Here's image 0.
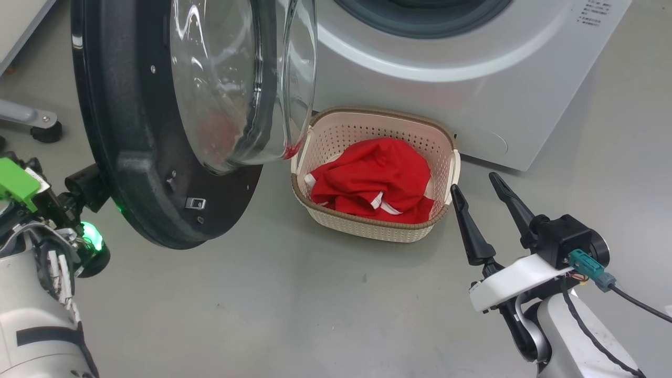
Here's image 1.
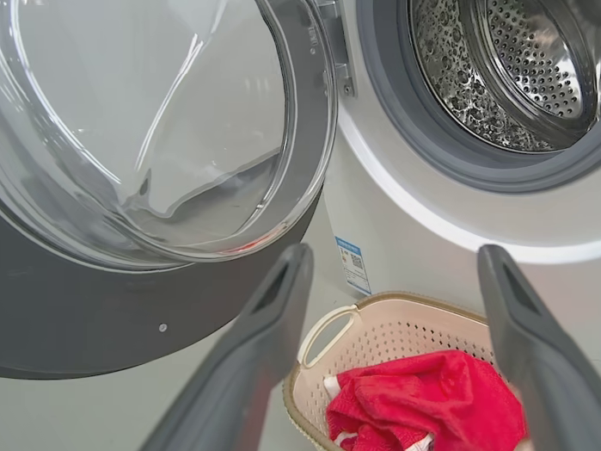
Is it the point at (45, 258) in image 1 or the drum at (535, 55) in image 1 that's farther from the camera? Depth comparison of the point at (45, 258) in image 1 and the drum at (535, 55) in image 1: the farther is the drum at (535, 55) in image 1.
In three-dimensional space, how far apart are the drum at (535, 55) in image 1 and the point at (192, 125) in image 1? The real-world distance between the drum at (535, 55) in image 1 and the point at (192, 125) in image 1 is approximately 0.286 meters.
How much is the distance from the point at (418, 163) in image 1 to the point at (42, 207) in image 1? distance from the point at (418, 163) in image 1 to the point at (42, 207) in image 1 is roughly 0.352 meters
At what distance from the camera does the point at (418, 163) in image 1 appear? The point at (418, 163) in image 1 appears at a camera distance of 0.473 meters.
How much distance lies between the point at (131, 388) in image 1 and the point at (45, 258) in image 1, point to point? A straight line from the point at (131, 388) in image 1 to the point at (45, 258) in image 1 would be 0.472 meters long.
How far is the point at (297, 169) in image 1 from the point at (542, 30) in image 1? The distance separating the point at (297, 169) in image 1 and the point at (542, 30) in image 1 is roughly 0.240 meters.
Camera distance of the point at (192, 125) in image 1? From where the picture was taken, the point at (192, 125) in image 1 is about 0.315 meters away.
